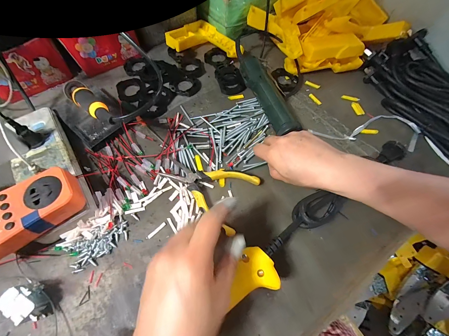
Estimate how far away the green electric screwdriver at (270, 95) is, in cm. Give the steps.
Opposite edges: (243, 54), (290, 132)
True size parallel to the image plane: about 16.8 cm
Apparent size = sqrt((290 - 243)^2 + (132 - 54)^2) = 91 px
Focal length: about 210 px
Distance from the camera = focal length * true size / apparent size = 210 * 16.8 / 91 = 38.8 cm
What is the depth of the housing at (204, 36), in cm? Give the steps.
Opposite edges: (165, 33), (234, 41)
True size parallel to the image plane: about 16.1 cm
Apparent size = sqrt((234 - 165)^2 + (41 - 33)^2) = 69 px
Distance from the camera = focal length * true size / apparent size = 210 * 16.1 / 69 = 49.0 cm
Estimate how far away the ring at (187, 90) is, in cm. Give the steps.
Opposite edges: (174, 92), (200, 81)
True size parallel to the image plane: about 5.8 cm
Apparent size = sqrt((200 - 174)^2 + (92 - 81)^2) = 28 px
Distance from the camera = focal length * true size / apparent size = 210 * 5.8 / 28 = 43.5 cm
